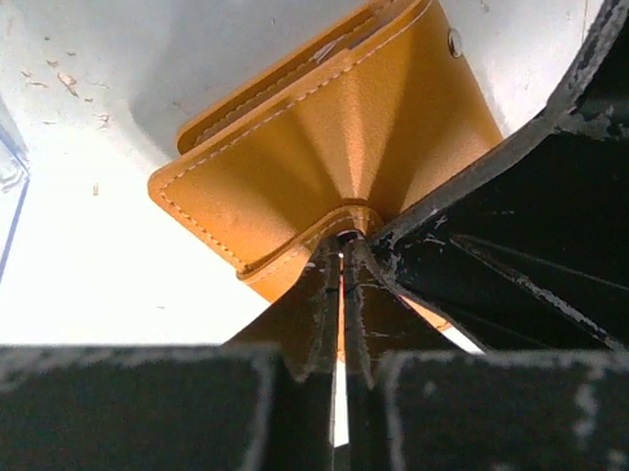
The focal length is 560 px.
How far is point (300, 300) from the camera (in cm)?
10.1
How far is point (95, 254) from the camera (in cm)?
15.2
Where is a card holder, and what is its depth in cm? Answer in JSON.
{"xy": [341, 119], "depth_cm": 13.2}
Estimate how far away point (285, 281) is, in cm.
15.5
